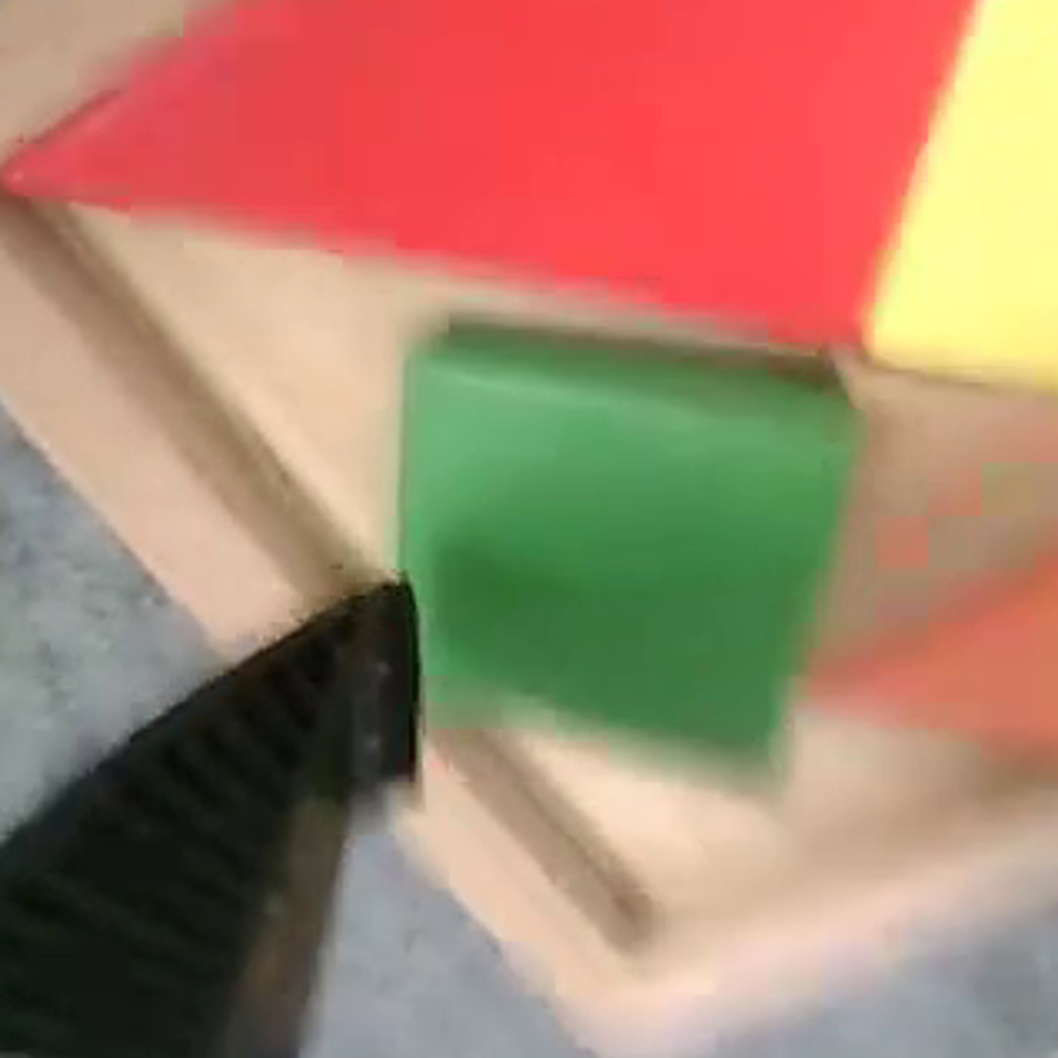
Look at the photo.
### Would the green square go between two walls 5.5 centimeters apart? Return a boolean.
true

